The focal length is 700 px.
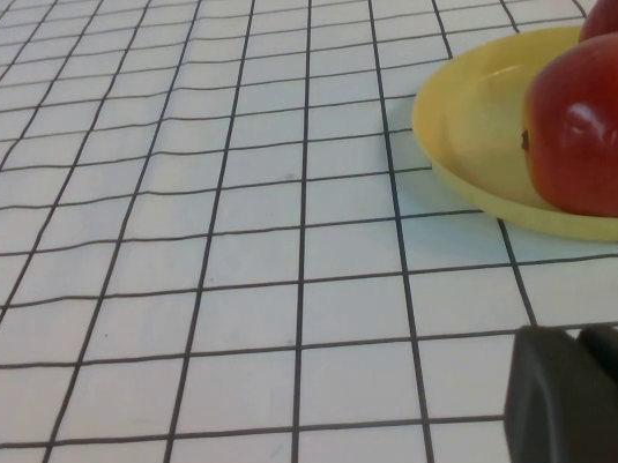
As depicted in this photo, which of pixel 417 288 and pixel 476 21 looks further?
pixel 476 21

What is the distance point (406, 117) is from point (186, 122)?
5.56 inches

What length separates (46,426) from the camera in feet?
0.913

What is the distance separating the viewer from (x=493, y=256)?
12.38 inches

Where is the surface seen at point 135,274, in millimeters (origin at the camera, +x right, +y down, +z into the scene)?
(-85, 21, 343)

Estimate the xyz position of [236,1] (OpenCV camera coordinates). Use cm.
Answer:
(-6.3, -19.9, 60.3)

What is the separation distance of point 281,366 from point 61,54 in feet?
1.299

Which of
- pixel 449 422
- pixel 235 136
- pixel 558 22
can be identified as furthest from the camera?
pixel 558 22

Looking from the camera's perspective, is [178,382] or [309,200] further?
[309,200]

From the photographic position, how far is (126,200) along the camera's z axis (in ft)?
1.291

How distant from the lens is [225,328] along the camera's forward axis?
30.5 cm

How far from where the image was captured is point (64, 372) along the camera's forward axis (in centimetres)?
30.0

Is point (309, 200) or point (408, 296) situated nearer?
point (408, 296)

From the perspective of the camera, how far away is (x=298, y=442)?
25.6 cm

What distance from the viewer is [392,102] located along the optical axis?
0.433m

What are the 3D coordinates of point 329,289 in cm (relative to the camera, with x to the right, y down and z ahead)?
(0.9, 2.6, 31.4)

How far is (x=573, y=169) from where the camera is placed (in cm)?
28.4

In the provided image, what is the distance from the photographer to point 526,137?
1.006 feet

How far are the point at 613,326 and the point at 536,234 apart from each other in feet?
0.201

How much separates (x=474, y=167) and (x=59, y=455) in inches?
9.34

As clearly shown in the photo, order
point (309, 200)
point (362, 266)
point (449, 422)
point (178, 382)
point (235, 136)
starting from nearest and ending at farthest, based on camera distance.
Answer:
point (449, 422) → point (178, 382) → point (362, 266) → point (309, 200) → point (235, 136)

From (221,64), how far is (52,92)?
0.127 m
